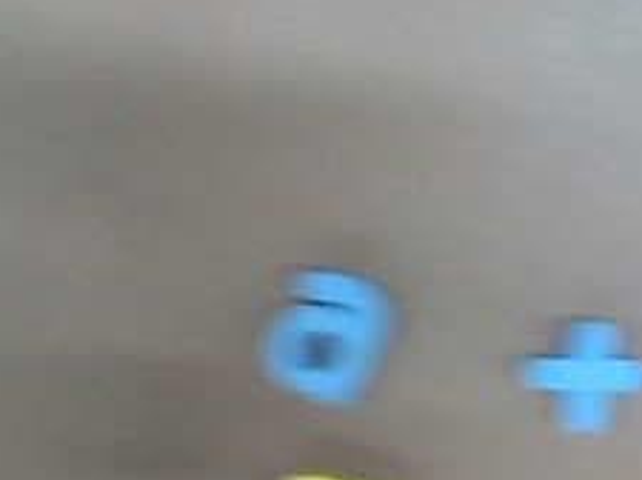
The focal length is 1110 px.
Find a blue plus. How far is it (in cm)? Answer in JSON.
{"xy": [589, 372], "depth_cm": 28.9}
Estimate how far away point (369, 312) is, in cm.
28.5
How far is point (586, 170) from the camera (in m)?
0.28
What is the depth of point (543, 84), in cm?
27.9
